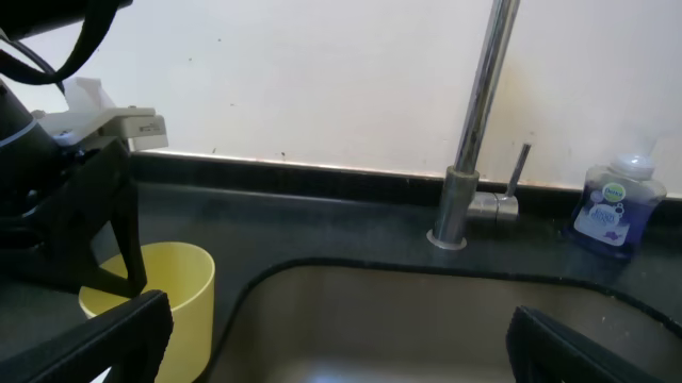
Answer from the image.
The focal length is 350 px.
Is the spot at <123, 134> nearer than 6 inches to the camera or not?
No
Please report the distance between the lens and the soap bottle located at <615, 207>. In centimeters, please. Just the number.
40.7
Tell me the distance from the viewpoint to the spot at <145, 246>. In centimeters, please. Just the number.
24.7
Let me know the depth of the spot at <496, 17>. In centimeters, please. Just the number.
34.5
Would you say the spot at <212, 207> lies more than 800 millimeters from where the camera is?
No
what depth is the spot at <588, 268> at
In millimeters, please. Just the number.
403
